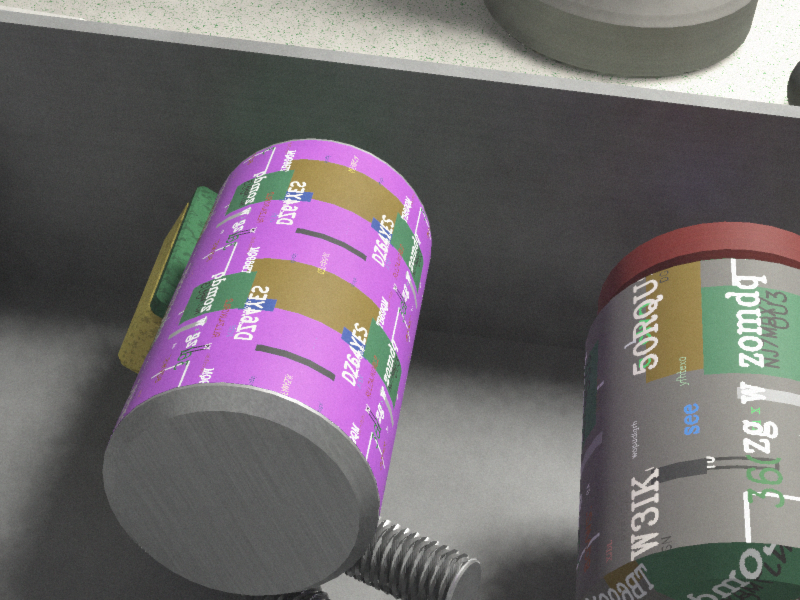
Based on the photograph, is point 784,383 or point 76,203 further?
point 76,203

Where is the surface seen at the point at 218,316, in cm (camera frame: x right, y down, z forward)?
(-4.3, 0.4, 34.3)

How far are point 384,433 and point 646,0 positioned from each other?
1.305 feet

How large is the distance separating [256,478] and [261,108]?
19.5 cm

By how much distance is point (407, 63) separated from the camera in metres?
0.478

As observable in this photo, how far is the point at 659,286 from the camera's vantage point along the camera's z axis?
15.73 inches

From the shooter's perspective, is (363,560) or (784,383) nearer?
(784,383)

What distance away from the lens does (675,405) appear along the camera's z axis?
0.368 meters

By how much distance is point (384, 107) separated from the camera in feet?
1.595

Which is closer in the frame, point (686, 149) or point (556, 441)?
point (686, 149)

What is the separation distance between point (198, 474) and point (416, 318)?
8.9 centimetres

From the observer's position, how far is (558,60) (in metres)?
0.695

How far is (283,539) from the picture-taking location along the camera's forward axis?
13.36 inches

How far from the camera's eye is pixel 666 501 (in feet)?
1.149

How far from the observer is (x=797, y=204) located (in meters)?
0.494

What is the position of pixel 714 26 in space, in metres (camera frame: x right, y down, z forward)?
(0.149, -0.130, 0.683)

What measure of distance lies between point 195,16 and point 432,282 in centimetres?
24.5
